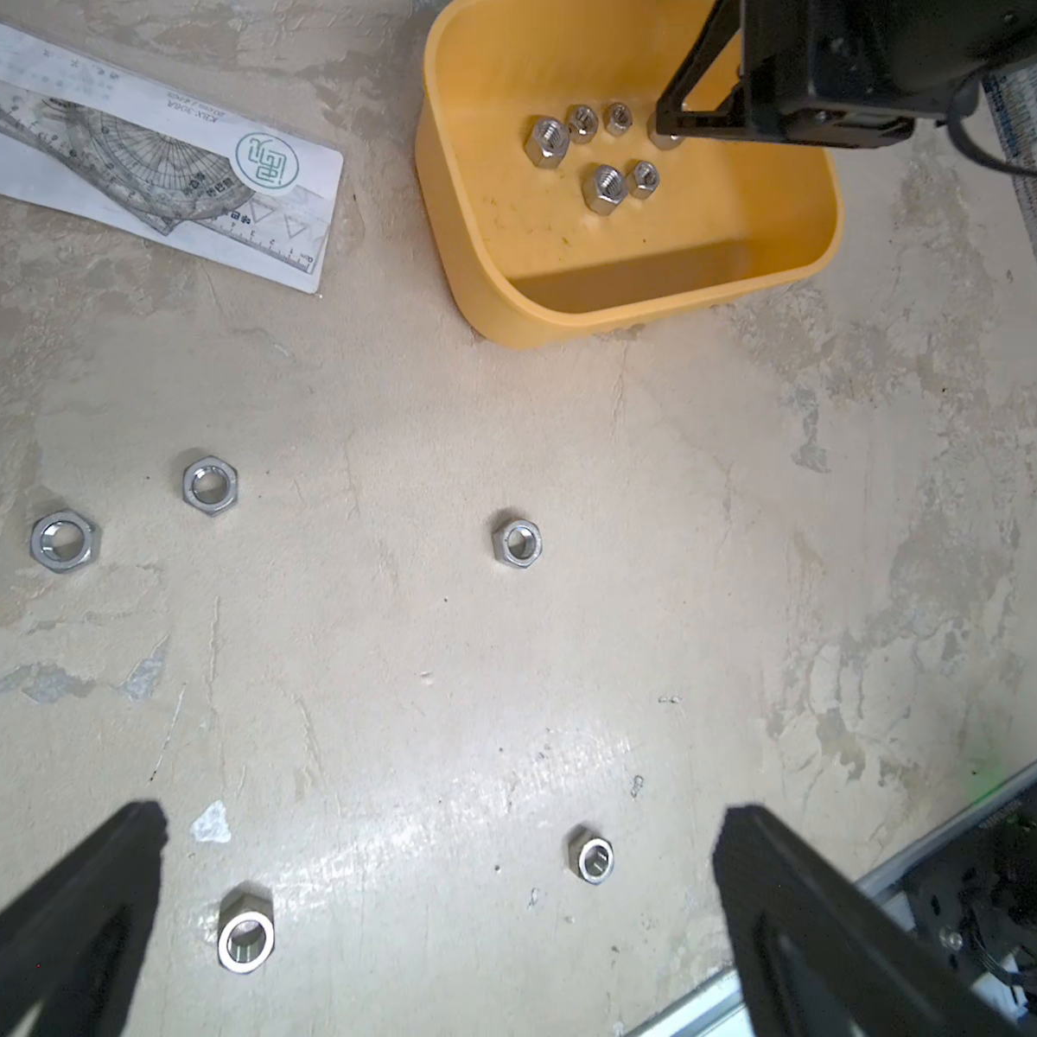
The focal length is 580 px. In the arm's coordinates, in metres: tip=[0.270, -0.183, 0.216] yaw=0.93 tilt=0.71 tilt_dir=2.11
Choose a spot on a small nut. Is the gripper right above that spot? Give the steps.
Small nut: at (548, 138)
Spot straight below the gripper: (323, 690)
Gap right in the image ≈ 0.120 m
Gap up in the image ≈ 0.296 m
Image right, in the arm's axes = (cos(yaw), sin(yaw)) = (cos(0.93), sin(0.93)) = (0.598, 0.802)
Image up, in the arm's axes = (-sin(yaw), cos(yaw)) = (-0.802, 0.598)
Move = gap right × image right + gap up × image up = 0.120 × (0.598, 0.802) + 0.296 × (-0.802, 0.598) = (-0.166, 0.273) m
Goal = tip + move = (0.270, -0.183) + (-0.166, 0.273) = (0.104, 0.090) m
Distance to move = √((-0.166)² + 0.273²) = 0.320 m
Lined up (within 0.02 m)? 0.320 ≥ 0.02, so no
